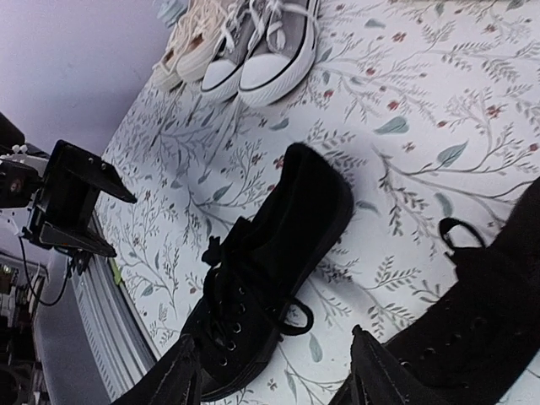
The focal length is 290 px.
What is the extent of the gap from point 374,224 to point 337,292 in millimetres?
62

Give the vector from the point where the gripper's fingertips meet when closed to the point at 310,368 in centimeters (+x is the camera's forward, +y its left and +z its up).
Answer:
(11.4, -3.0, -8.5)

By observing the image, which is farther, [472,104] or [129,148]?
[129,148]

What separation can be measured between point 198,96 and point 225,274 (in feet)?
1.14

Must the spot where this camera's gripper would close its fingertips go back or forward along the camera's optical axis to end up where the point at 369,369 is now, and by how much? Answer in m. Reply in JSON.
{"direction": "back", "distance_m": 0.017}

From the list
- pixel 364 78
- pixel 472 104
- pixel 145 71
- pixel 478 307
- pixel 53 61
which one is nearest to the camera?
pixel 478 307

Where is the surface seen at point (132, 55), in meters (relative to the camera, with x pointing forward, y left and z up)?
(0.661, 0.385, 0.402)

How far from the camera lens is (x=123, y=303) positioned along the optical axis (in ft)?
1.28

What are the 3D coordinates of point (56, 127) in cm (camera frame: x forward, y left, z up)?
(60.5, 57.4, 19.6)

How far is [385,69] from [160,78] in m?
0.42

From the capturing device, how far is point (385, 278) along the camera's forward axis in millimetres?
202

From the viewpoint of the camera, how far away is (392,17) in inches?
11.08

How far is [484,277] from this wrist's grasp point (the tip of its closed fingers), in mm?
111

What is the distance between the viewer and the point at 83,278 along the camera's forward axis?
50.2 cm

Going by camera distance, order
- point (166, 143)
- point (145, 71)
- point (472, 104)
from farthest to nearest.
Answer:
point (145, 71), point (166, 143), point (472, 104)

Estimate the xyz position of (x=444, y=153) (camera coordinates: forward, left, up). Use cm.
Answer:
(20.5, -14.1, 3.9)

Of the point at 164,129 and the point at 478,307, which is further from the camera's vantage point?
the point at 164,129

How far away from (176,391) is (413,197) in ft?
0.68

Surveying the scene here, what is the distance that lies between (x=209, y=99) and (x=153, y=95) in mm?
296

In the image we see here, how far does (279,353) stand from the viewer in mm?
227

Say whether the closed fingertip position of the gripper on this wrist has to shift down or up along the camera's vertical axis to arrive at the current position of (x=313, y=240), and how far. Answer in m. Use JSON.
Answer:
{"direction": "up", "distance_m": 0.024}

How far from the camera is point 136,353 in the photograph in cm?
33.5

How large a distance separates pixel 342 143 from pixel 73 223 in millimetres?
287

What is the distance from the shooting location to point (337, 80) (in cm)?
29.7

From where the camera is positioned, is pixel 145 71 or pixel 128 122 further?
pixel 145 71

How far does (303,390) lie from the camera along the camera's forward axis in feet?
0.66

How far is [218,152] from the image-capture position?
36.8 cm
